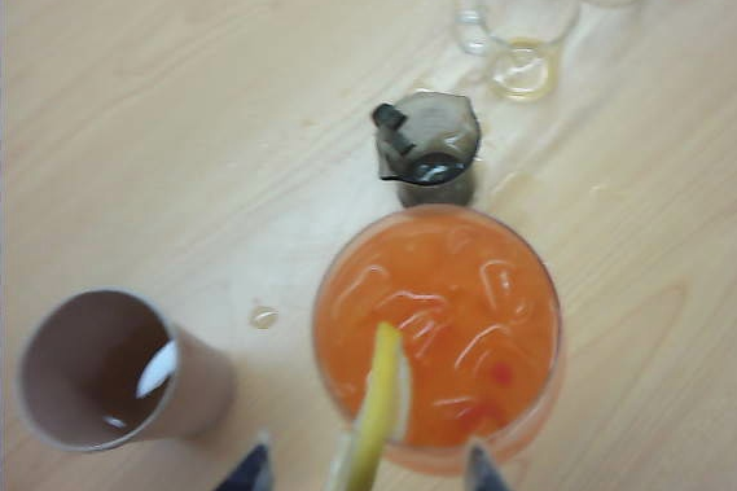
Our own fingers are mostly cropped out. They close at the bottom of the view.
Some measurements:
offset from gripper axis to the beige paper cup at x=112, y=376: 16.1 cm left / 14.3 cm down
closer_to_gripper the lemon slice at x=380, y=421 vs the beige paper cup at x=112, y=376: The lemon slice
